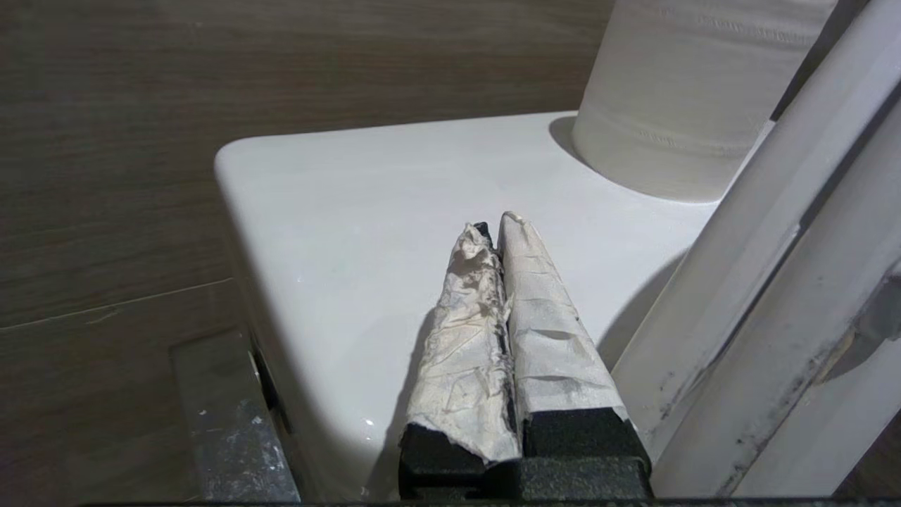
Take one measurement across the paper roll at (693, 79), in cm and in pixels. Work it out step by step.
True size ≈ 8.3 cm
Edge pixels: (599, 47), (774, 108)
Size in the image = √((774 − 599)² + (108 − 47)²) = 185 px
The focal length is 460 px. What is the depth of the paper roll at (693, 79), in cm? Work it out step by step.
Depth = focal length × true size ÷ size in the image = 460 × 8.3 ÷ 185 = 20.6 cm
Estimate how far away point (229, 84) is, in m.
0.270
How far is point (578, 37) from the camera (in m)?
0.396
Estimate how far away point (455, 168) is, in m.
0.203
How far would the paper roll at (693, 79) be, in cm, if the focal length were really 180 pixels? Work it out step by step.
Depth = focal length × true size ÷ size in the image = 180 × 8.3 ÷ 185 = 8.1 cm
